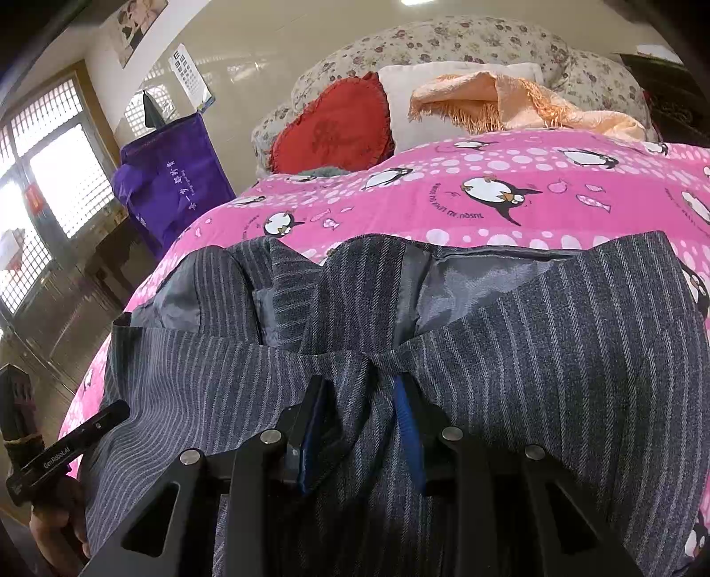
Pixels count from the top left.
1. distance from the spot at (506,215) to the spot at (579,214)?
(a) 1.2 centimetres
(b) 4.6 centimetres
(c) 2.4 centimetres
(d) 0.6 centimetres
(b)
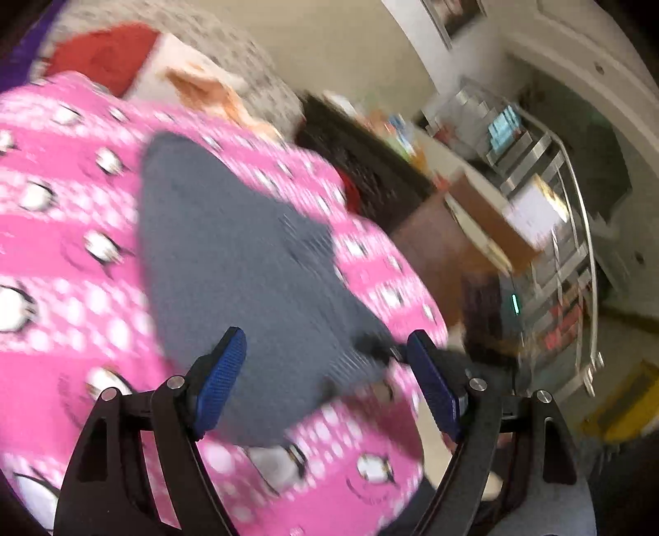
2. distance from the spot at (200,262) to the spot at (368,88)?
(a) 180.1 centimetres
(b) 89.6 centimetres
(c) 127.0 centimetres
(a)
